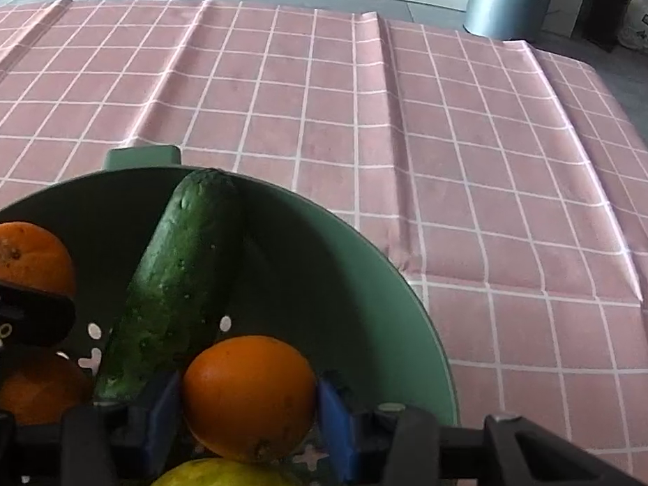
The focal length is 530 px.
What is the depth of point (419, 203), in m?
0.312
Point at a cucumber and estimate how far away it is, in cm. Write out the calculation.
Location: (179, 289)
Endpoints: (133, 275), (225, 311)
Span in the image = sqrt((225 - 133)^2 + (311 - 275)^2) = 99 px
Physical span ≈ 3.5 cm
Distance = focal length * physical span / span in the image = 530 * 3.5 / 99 = 18.7 cm
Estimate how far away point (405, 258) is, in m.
0.281
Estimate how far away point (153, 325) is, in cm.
17.6
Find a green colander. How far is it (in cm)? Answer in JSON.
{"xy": [314, 286], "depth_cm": 20.7}
